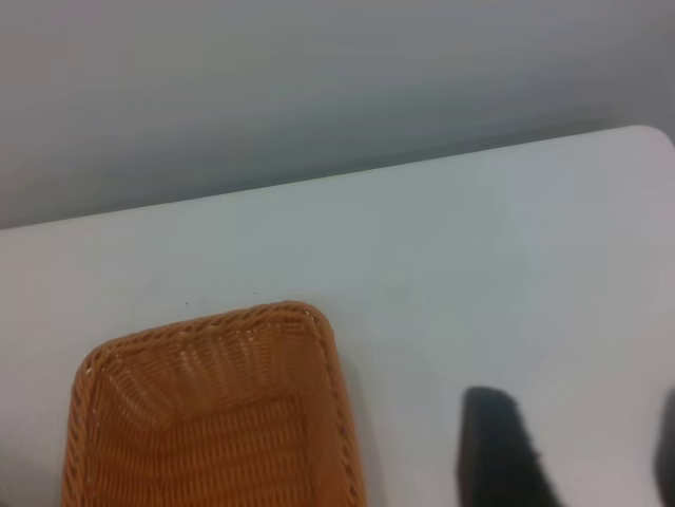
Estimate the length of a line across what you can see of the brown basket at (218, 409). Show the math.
True size ≈ 20.5 cm
Edges: (71, 404), (347, 404)
Apparent size = 347 - 71 = 276 px
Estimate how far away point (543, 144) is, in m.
0.683
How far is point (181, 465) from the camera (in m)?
0.523
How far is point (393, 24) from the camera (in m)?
0.641
